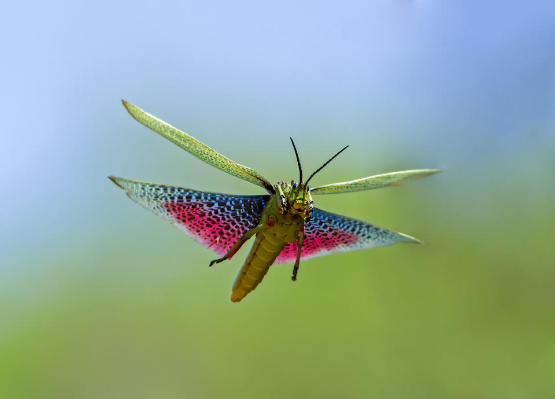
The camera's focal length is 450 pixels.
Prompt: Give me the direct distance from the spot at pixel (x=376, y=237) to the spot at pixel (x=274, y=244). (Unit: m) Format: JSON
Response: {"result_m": 0.041}

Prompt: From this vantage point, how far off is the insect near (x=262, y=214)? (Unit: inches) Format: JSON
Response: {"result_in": 5.2}

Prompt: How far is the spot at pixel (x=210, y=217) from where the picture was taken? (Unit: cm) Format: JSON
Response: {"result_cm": 13.6}

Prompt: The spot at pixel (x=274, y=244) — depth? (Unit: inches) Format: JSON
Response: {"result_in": 4.8}

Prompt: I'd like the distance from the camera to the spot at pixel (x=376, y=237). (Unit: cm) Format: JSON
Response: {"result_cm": 14.7}

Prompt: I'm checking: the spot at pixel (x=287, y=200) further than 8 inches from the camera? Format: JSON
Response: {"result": false}

